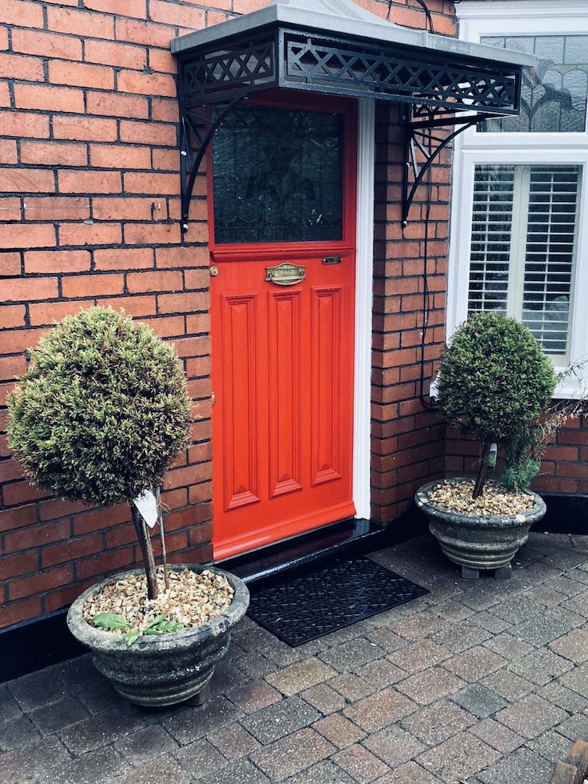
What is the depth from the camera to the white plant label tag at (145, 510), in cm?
278.5
